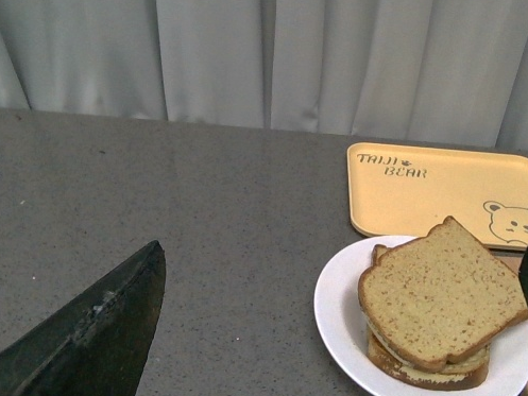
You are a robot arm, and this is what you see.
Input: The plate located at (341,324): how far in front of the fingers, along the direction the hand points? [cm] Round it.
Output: Approx. 19 cm.
